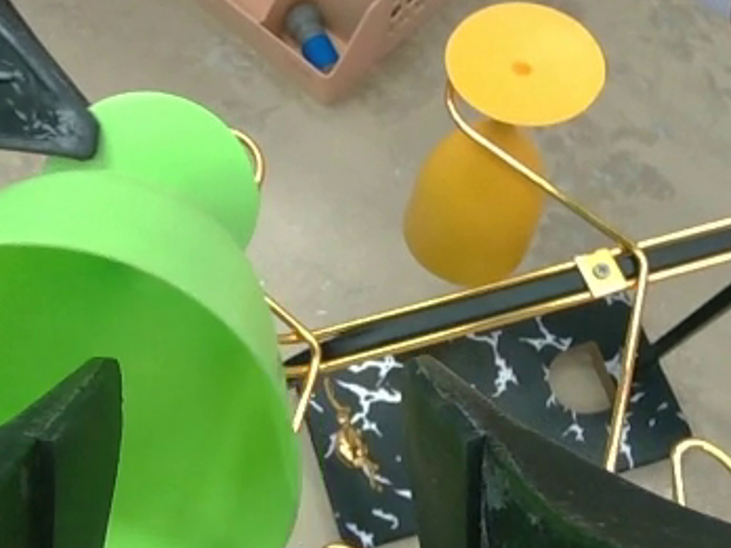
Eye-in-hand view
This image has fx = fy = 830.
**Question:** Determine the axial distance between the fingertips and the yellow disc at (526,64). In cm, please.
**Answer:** 25.0 cm

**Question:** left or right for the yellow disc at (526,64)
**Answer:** right

